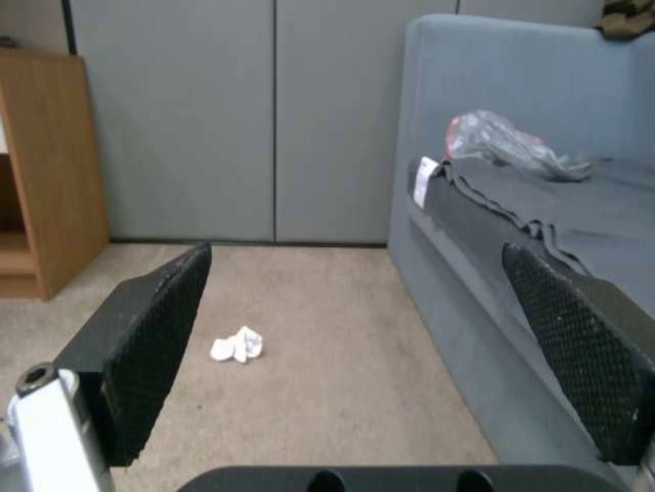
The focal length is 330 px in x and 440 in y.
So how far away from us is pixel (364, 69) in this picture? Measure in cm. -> It's roughly 116.5 cm from the lens.
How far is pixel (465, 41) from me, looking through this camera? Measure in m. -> The depth is 0.997 m.
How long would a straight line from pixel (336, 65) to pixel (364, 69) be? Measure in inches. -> Around 3.9 in.
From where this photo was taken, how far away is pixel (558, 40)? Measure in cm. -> Around 101.6 cm.
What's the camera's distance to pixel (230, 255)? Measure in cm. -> About 118.1 cm.
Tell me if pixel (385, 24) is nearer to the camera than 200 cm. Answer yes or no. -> Yes
